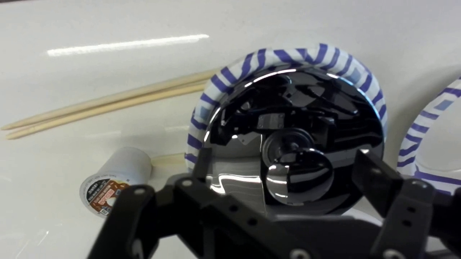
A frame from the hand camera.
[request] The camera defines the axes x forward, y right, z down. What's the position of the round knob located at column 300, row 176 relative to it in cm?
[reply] (16.9, 4.3, 3.0)
